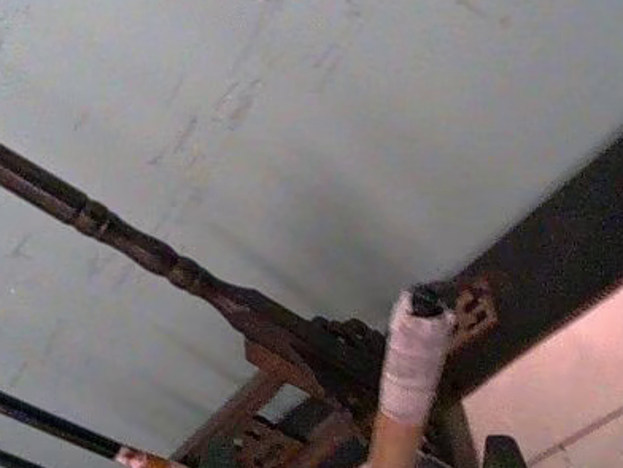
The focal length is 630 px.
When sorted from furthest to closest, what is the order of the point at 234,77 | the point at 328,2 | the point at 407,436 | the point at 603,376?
the point at 234,77 > the point at 328,2 > the point at 603,376 > the point at 407,436

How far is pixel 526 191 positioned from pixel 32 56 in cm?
27.3

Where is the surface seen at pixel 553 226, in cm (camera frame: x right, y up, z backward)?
(13.2, 0.4, -33.7)

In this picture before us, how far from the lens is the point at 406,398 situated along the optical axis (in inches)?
6.45

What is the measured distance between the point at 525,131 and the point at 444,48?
2.62 inches

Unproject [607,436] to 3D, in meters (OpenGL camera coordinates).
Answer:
(0.118, -0.081, -0.242)

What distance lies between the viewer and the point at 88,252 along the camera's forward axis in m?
0.39

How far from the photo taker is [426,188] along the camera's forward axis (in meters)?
0.36

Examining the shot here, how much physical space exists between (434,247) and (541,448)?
0.15 metres

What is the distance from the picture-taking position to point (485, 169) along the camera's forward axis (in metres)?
0.35

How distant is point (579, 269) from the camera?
30.4 cm

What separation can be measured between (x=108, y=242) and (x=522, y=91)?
0.720ft

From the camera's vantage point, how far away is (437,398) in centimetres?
31.3

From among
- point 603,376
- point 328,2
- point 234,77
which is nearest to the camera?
point 603,376

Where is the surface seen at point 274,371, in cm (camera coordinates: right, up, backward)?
(-1.6, -6.0, -27.3)

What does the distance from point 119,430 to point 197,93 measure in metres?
0.30

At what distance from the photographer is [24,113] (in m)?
0.34

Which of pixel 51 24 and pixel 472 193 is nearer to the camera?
pixel 51 24

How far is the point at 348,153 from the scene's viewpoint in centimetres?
34.8

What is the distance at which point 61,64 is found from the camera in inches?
12.54

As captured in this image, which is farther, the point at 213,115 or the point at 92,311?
the point at 92,311

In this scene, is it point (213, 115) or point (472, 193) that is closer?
point (213, 115)

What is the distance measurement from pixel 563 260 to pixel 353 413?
0.461ft
